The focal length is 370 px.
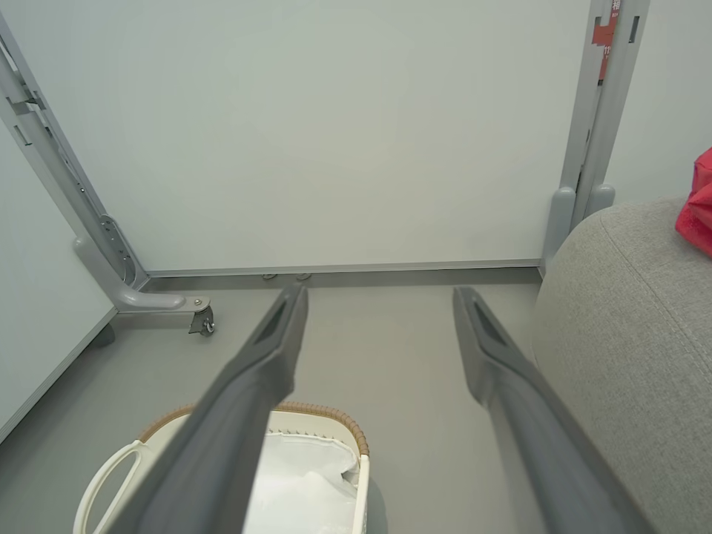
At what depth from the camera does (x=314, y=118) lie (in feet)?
2.122

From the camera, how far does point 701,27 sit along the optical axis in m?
0.486

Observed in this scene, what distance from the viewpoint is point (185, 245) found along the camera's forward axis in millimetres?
855

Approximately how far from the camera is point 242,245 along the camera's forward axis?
83.0cm

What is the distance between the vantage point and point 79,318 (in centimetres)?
72.3

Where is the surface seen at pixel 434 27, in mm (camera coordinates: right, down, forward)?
(120, -365, 544)

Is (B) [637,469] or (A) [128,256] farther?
(A) [128,256]

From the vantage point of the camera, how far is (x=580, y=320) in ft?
1.179

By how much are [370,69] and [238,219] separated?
0.409m

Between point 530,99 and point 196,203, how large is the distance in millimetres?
673

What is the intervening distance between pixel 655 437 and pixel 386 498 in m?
0.360

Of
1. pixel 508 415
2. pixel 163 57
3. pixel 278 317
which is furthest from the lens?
pixel 163 57

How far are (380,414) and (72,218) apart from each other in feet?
2.264

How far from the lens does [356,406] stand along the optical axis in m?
0.616

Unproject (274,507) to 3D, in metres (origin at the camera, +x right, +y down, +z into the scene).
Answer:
(-0.104, 0.308, 0.463)

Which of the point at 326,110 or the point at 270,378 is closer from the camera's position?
the point at 270,378

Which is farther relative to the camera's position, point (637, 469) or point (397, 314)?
point (397, 314)

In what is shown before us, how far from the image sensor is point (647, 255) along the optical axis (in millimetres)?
321

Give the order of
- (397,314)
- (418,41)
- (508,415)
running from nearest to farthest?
1. (508,415)
2. (418,41)
3. (397,314)

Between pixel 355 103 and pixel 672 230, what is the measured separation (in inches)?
19.16

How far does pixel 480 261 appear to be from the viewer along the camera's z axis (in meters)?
0.769

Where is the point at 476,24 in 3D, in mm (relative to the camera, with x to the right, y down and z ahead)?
(181, -366, 533)

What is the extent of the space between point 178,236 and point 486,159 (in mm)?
682
